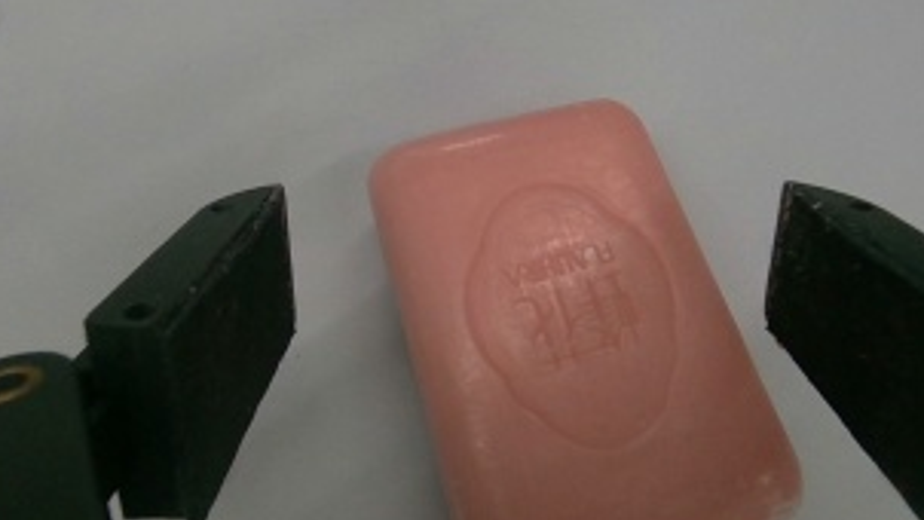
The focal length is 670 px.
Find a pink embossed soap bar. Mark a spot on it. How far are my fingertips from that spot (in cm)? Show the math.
Where the fingertips would meet: pixel (518, 231), depth ≈ 11.4 cm
Pink embossed soap bar: pixel (613, 448), depth ≈ 9.8 cm
Ahead = object depth - fingertip depth = 9.8 - 11.4 = -1.6 cm
Right of the fingertips ≈ 1.3 cm
Down from the fingertips ≈ 3.1 cm
Distance = sqrt(ahead^2 + right^2 + down^2) = sqrt((-1.6)^2 + 1.3^2 + 3.1^2) = 3.7 cm
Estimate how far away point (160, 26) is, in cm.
16.2
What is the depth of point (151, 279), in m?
0.073
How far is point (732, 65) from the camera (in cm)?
16.0
